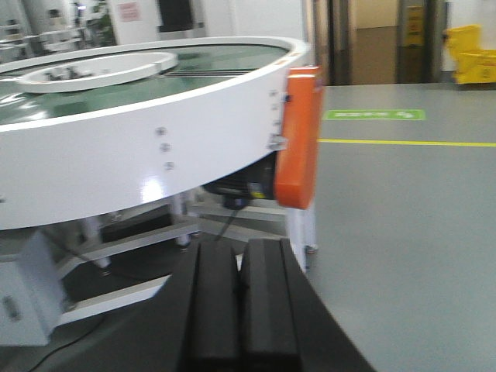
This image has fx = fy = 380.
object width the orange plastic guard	10.9cm.
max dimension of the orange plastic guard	42.0cm.
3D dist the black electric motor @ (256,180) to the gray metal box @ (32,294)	69.5cm.
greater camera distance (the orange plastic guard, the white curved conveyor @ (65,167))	The orange plastic guard.
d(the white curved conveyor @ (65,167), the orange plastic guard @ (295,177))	59.9cm.
